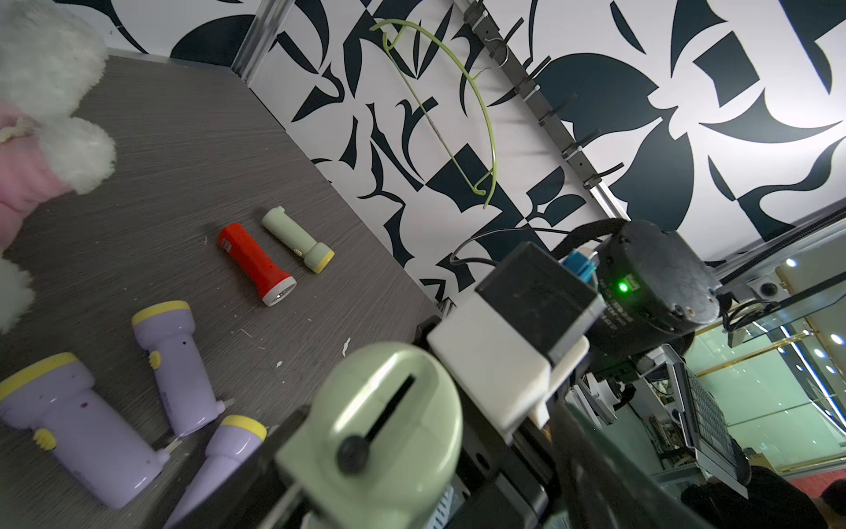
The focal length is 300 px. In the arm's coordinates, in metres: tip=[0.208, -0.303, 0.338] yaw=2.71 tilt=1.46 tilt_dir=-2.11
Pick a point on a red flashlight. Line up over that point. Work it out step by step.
Red flashlight: pixel (274, 281)
Where the gripper would land: (431, 421)
Offset right in the picture: about -0.037 m
Offset up in the picture: about 0.265 m
Picture right, in the arm's axes = (cos(yaw), sin(yaw)) = (cos(2.71), sin(2.71)) = (-0.908, 0.418)
Picture up, in the arm's axes = (-sin(yaw), cos(yaw)) = (-0.418, -0.908)
Move = offset right * picture right + offset up * picture up = -0.037 * (-0.908, 0.418) + 0.265 * (-0.418, -0.908) = (-0.077, -0.256) m
Target = tip + move = (0.208, -0.303) + (-0.077, -0.256) = (0.131, -0.559) m
Length of the move = sqrt((-0.077)^2 + (-0.256)^2) = 0.267 m
Lined up before the move (within 0.02 m)? 0.267 >= 0.02, so no
